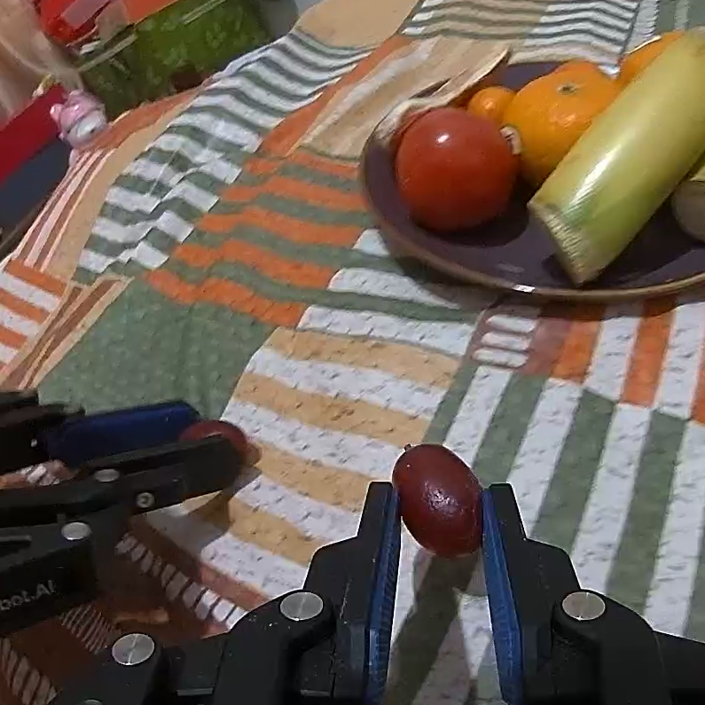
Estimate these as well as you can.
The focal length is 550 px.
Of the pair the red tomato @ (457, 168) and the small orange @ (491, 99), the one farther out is the small orange.
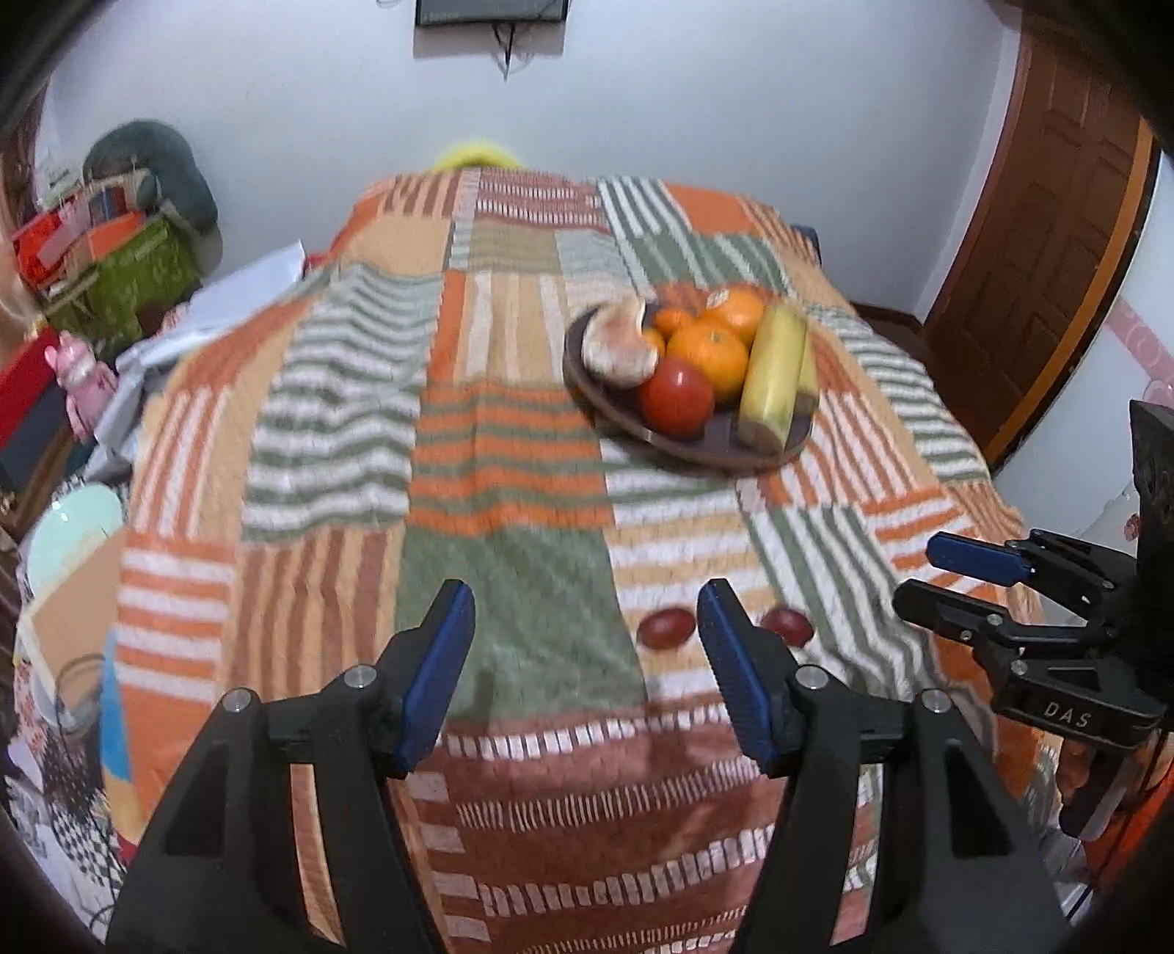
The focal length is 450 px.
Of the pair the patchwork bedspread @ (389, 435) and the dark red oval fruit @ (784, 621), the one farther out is the patchwork bedspread.
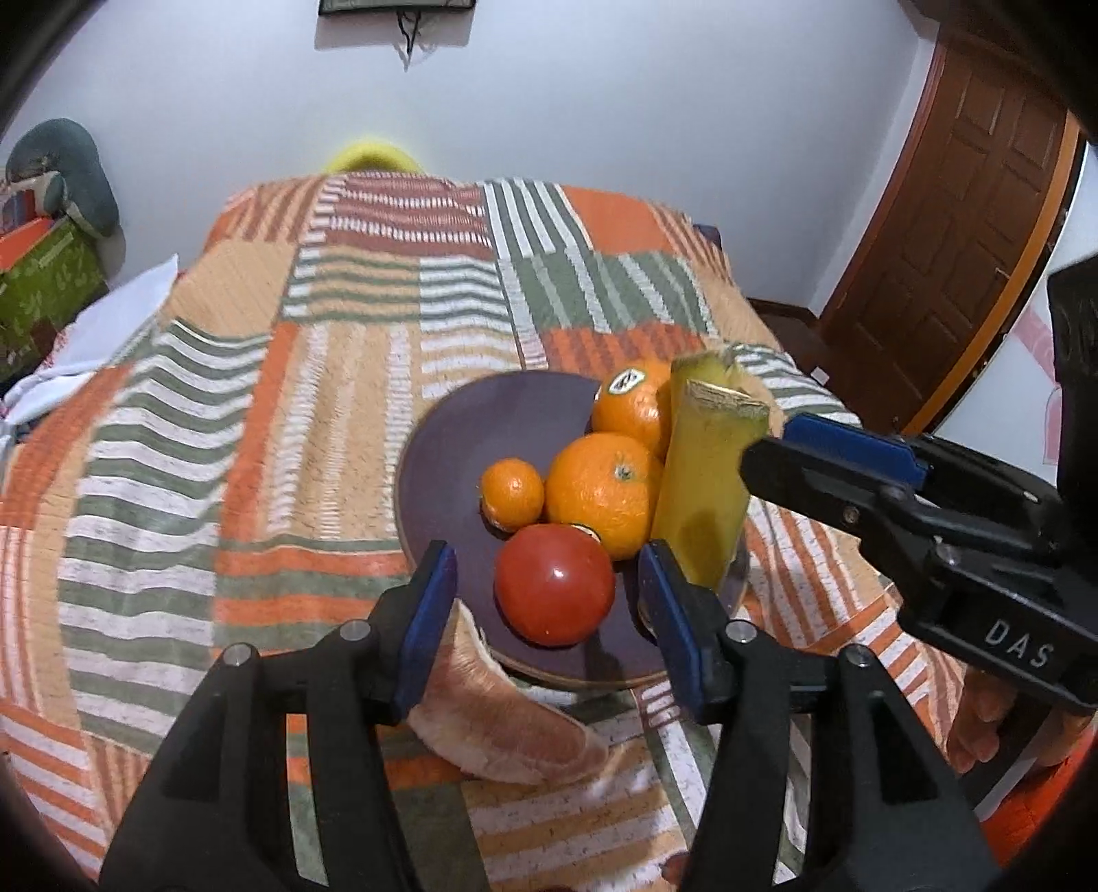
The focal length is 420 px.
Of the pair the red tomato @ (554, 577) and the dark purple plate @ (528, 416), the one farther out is the dark purple plate.
